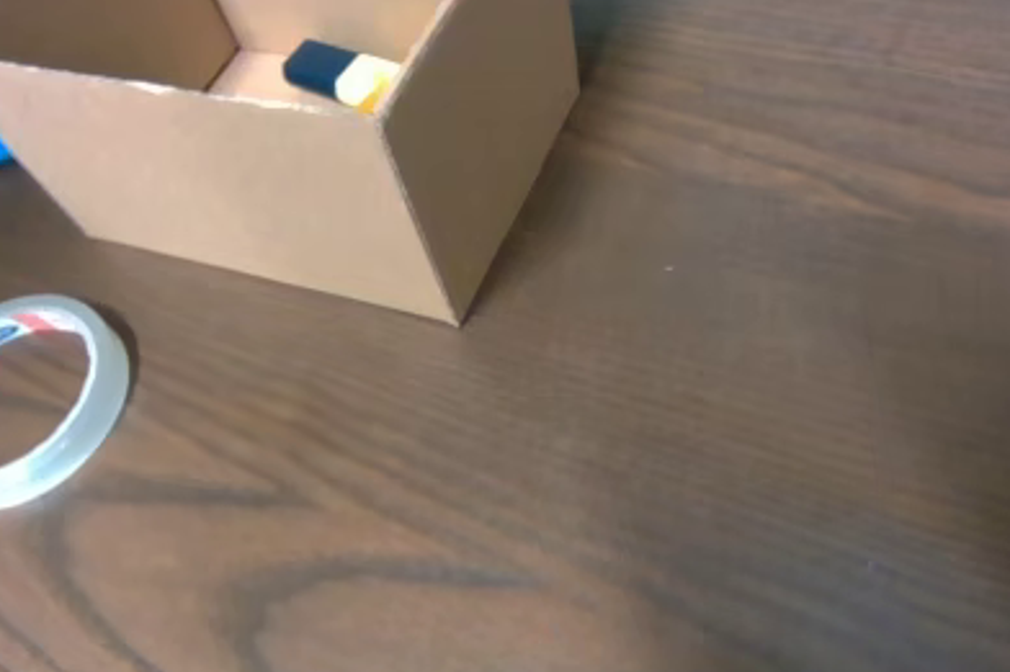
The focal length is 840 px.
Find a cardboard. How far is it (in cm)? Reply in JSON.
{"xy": [209, 166], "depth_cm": 28.4}
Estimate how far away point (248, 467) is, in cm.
30.6
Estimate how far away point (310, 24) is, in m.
0.395
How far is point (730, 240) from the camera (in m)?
0.320
